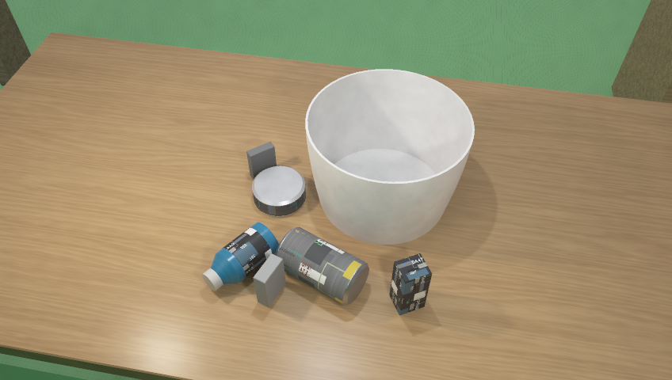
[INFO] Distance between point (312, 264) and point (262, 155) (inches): 9.2 inches
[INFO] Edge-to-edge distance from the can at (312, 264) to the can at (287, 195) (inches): 2.4 inches
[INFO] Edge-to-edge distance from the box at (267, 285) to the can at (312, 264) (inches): 0.2 inches
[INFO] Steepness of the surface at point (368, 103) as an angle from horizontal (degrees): 85°
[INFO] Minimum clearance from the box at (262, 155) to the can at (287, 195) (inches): 0.5 inches
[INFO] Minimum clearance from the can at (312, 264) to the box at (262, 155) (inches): 6.1 inches
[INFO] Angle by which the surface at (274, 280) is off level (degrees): 90°
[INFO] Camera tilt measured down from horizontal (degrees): 49°
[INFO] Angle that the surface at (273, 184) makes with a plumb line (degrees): 90°
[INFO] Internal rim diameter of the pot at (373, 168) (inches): 9.3 inches
